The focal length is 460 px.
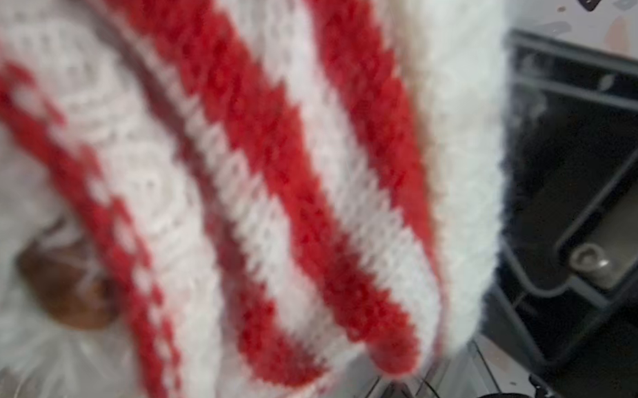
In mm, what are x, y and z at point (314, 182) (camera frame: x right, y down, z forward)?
(-1, -2, 66)

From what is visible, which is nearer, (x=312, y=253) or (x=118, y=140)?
(x=118, y=140)

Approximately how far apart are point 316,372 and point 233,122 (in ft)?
0.150

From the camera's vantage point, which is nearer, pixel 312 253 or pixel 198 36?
pixel 198 36

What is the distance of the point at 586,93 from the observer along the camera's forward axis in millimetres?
111

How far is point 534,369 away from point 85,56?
0.116 metres

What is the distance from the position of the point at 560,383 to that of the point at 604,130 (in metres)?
0.052

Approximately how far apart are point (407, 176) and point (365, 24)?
0.021 metres

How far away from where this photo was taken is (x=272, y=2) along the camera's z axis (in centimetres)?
5.3

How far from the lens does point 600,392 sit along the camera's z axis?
11.5cm

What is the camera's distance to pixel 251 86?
0.054 metres

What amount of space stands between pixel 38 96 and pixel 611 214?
118 mm

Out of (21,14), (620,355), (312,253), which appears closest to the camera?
(21,14)

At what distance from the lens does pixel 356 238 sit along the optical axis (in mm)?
72

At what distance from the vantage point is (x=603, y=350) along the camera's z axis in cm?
11.8

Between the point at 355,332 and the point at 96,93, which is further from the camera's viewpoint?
the point at 355,332

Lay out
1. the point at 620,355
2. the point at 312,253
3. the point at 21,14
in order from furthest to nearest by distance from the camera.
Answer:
the point at 620,355
the point at 312,253
the point at 21,14

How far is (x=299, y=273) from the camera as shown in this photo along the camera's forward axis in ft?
0.230

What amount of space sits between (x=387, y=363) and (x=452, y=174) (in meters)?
0.033

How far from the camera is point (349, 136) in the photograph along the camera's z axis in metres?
0.066

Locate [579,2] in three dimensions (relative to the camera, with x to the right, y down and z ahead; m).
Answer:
(0.257, -0.192, 0.599)

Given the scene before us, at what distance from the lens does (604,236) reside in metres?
0.120

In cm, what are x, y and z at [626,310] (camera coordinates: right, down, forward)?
(6.1, 2.2, 12.1)
